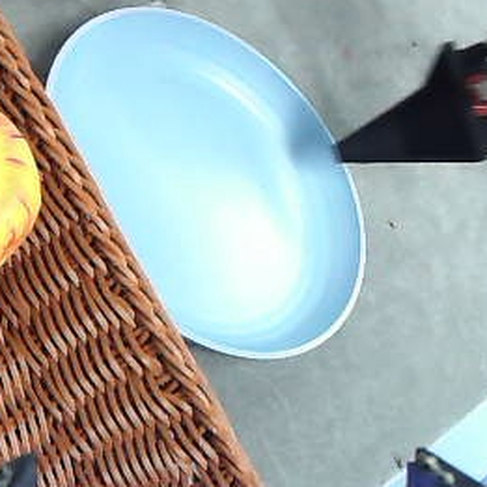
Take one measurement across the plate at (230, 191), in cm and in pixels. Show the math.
Real span ≈ 20.0 cm
Edges: (132, 8), (315, 345)
Apparent span = sqrt((315 - 132)^2 + (345 - 8)^2) = 383 px
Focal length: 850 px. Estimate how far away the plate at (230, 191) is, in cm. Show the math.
Depth = focal length * real span / apparent span = 850 * 20.0 / 383 = 44.4 cm
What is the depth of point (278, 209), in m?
0.493
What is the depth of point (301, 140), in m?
0.507
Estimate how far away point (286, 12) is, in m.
0.574
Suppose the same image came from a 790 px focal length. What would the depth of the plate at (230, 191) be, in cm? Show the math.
Depth = focal length * real span / apparent span = 790 * 20.0 / 383 = 41.3 cm
